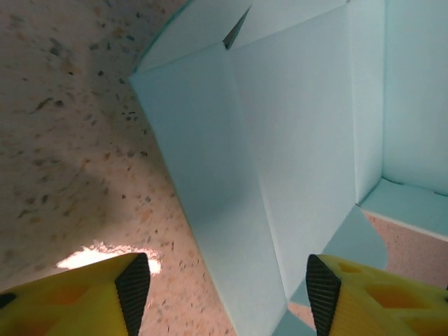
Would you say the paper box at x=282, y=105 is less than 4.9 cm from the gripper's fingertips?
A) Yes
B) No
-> B
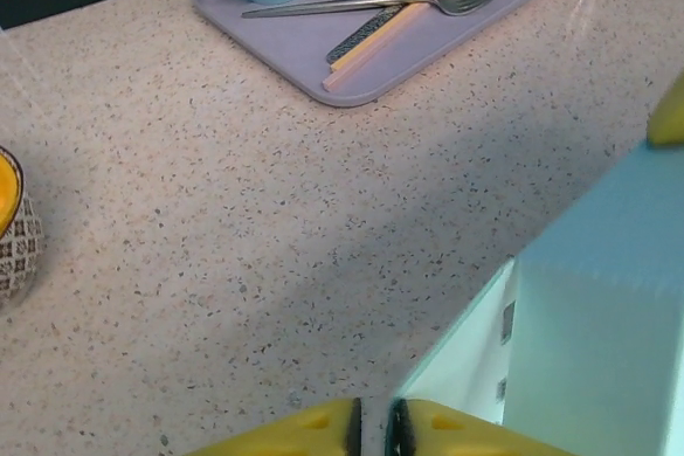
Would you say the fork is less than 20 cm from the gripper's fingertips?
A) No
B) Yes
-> A
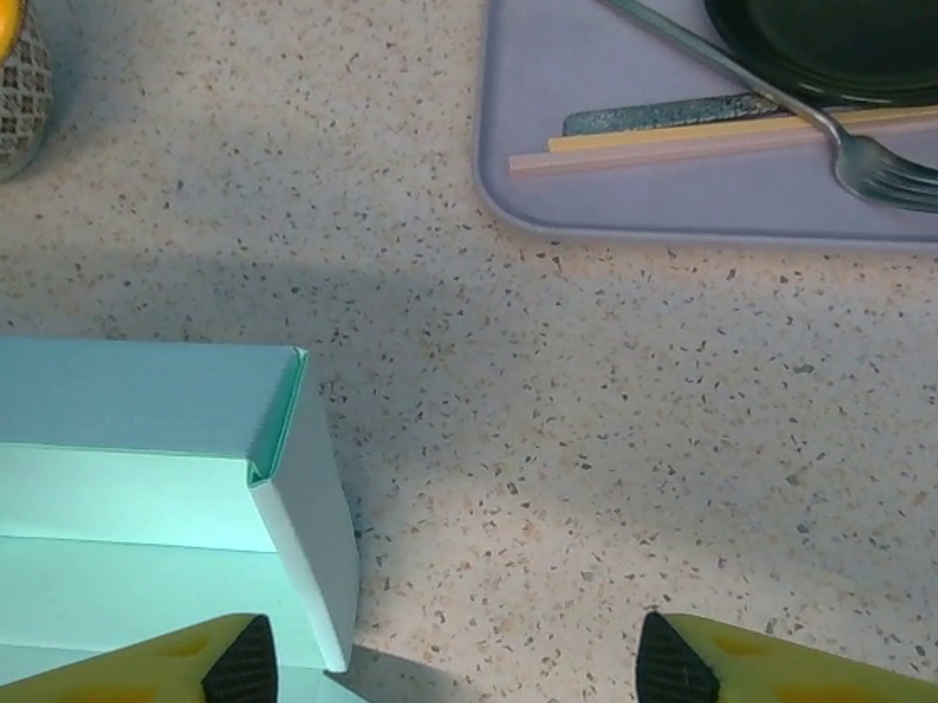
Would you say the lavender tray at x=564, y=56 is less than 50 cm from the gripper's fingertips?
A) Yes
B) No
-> A
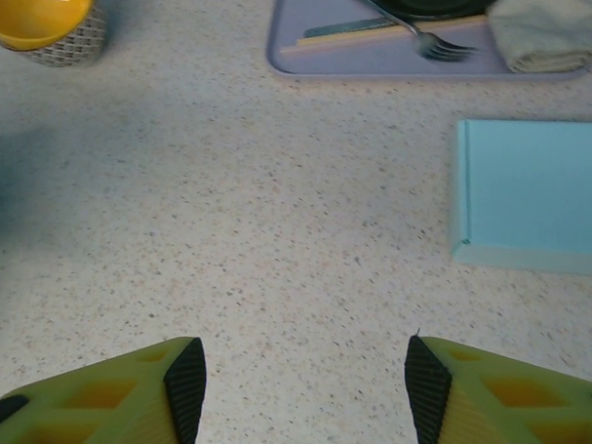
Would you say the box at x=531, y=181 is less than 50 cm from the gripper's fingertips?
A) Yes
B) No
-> A
